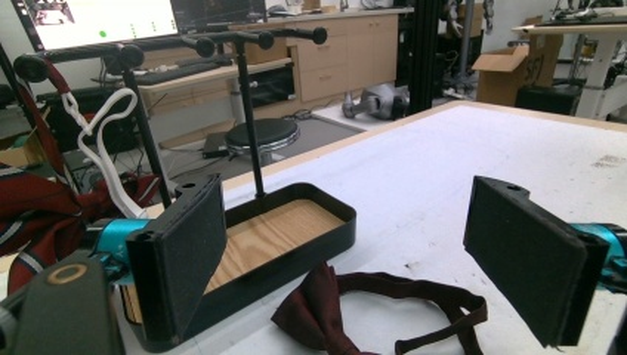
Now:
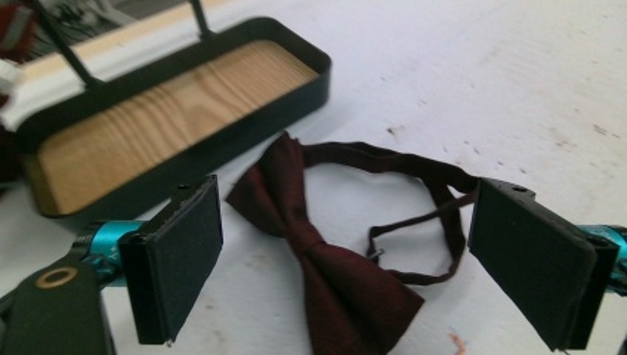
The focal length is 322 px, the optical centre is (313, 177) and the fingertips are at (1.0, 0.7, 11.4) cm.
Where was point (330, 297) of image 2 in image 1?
out of view
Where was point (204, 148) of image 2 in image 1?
[255, 278]
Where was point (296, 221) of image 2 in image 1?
[333, 330]
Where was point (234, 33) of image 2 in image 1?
[281, 194]
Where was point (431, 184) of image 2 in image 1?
[445, 306]
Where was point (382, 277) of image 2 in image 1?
out of view
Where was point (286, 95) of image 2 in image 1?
[320, 236]
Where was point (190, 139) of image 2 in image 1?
[243, 270]
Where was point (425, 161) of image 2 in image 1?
[437, 286]
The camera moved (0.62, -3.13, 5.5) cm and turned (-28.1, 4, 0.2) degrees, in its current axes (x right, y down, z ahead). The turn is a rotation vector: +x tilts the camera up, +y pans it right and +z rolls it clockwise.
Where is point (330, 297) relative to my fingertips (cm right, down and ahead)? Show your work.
In image 1: out of view, so can't triangulate
Estimated depth ~ 14.2 cm
Right of the camera = (x - centre x) * depth / focal length = (330 - 313) * 14.2 / 322 = 0.7 cm
Down from the camera = (y - centre y) * depth / focal length = (297 - 177) * 14.2 / 322 = 5.3 cm
Offset = (right, down, depth) - fingertips = (0.7, 5.3, 14.2) - (1.0, 0.7, 11.4) = (-0.3, 4.6, 2.8) cm
Would the fingertips close on that exact spot? no
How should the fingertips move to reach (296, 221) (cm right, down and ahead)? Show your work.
In image 1: (333, 330)
Lens distortion: small
Without the rotation = (333, 330) rotated by (28.1, -4, -0.2) degrees = (309, 162)
Disparity in y = 162 - 221 = -59 px
Pixels from centre = 162 - 177 = -15 px
Depth = (focal length * move down - pixels from centre * move ahead) / disparity = (322 * (-3.13) - (-15) * 5.5) / (-59) = (-1007.86 - (-82.5)) / (-59) = -925.36 / (-59) = 15.7 cm
Right of the camera = (x - centre x) * depth / focal length = (296 - 313) * 15.7 / 322 = -0.8 cm
Down from the camera = (y - centre y) * depth / focal length = (221 - 177) * 15.7 / 322 = 2.1 cm
Offset = (right, down, depth) - fingertips = (-0.8, 2.1, 15.7) - (1.0, 0.7, 11.4) = (-1.8, 1.4, 4.3) cm
Would the fingertips close on that exact spot? no
